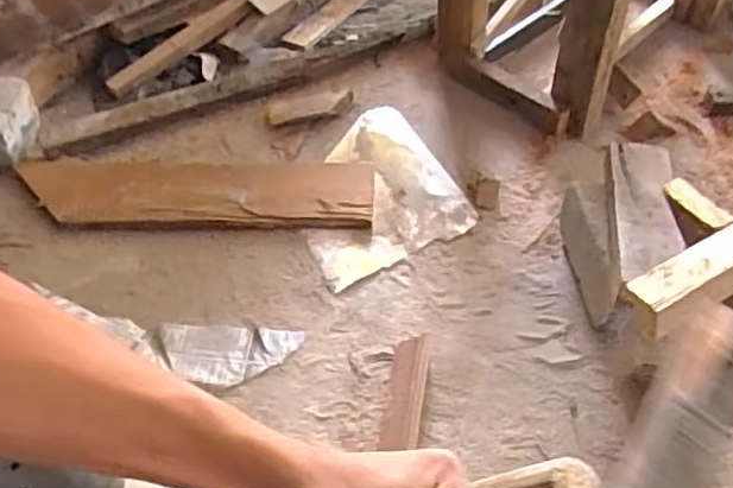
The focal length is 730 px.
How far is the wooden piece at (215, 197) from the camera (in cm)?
74.7
